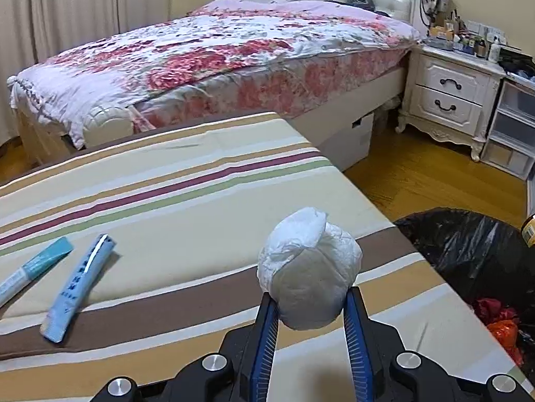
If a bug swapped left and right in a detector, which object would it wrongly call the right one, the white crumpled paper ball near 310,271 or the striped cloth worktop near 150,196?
The striped cloth worktop
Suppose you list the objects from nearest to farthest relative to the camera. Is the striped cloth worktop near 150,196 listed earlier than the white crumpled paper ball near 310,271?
No
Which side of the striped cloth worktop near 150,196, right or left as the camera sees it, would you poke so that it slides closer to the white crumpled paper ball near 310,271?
Left
